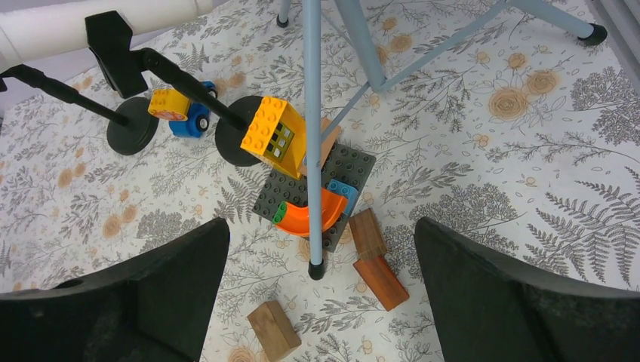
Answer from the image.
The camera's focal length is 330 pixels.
With y pointing up, when moving the mouse from the small brown wooden block seen at (278, 338) to the white microphone seen at (43, 33), is the vertical offset positive or negative?
1. positive
2. negative
1
Excluding the object nearer the right edge of the view, which one remains, the small brown wooden block seen at (278, 338) or the white microphone seen at (43, 33)?
1. the small brown wooden block
2. the white microphone
2
Does a push to the right in the image carry the small brown wooden block seen at (278, 338) toward or away from the white microphone seen at (43, 33)?
1. away from
2. toward
1
Trimming the image upward from its lower edge, which of the white microphone seen at (43, 33) or the small brown wooden block seen at (278, 338) is the last to be trimmed off?
1. the white microphone
2. the small brown wooden block
1
